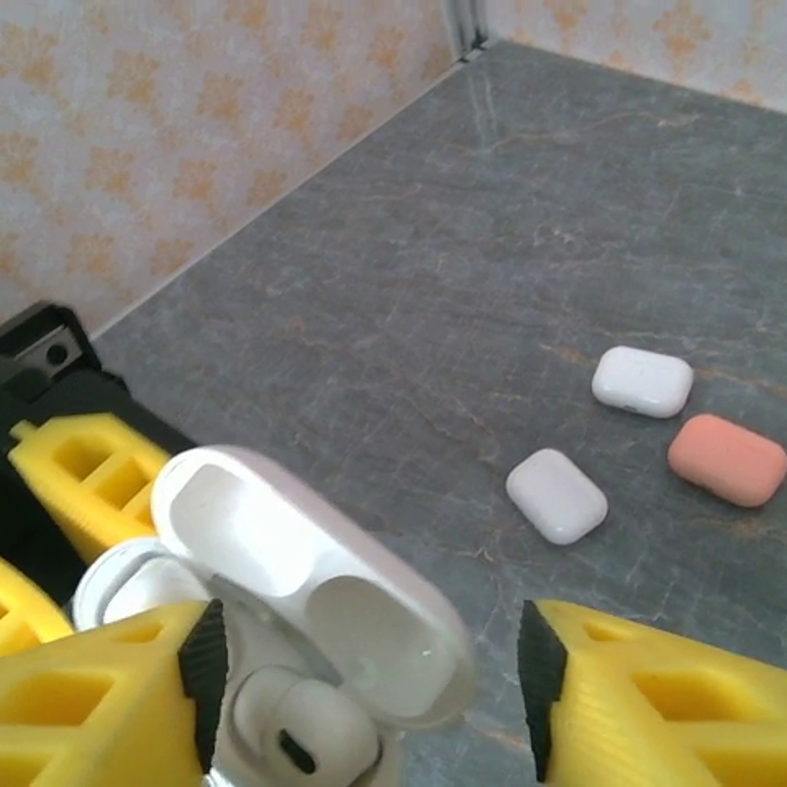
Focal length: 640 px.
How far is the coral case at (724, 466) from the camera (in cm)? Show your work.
Physical size: about 4.3 cm
Endpoints: (712, 492), (743, 429)
Apparent size = sqrt((743 - 712)^2 + (492 - 429)^2) = 70 px
Depth = focal length * physical size / apparent size = 640 * 4.3 / 70 = 39.3 cm
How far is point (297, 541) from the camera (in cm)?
10.0
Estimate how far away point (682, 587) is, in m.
0.357
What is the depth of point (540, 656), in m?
0.083
